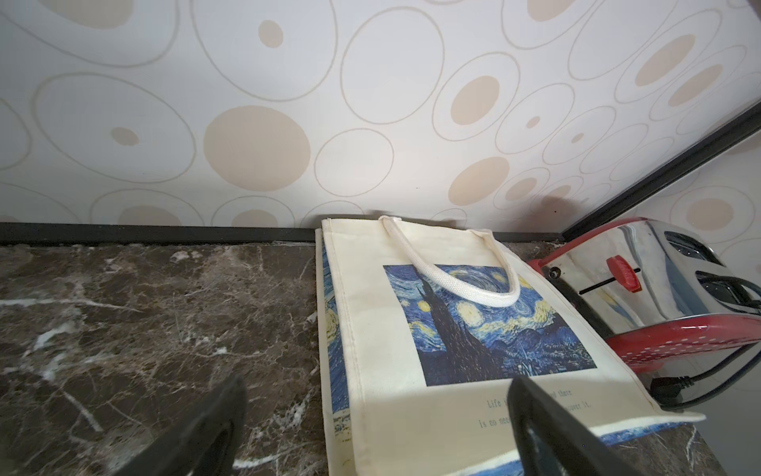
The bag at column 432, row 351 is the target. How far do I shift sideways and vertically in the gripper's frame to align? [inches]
Right 1.9 in and down 4.2 in

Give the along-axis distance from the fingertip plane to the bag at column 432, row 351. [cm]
Approximately 10.9 cm

